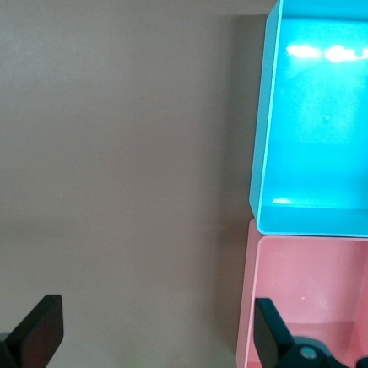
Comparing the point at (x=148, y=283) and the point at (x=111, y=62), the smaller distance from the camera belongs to the point at (x=111, y=62).
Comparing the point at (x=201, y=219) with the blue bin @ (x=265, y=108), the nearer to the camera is the blue bin @ (x=265, y=108).
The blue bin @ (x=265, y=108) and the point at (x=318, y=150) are 14.8 cm apart.
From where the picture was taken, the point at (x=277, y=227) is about 47.7 cm away.
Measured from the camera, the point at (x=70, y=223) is 55.9 cm away.
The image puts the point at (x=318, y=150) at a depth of 53.6 cm.
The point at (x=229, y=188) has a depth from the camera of 54.8 cm.
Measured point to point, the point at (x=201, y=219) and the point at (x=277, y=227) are 13.6 cm apart.
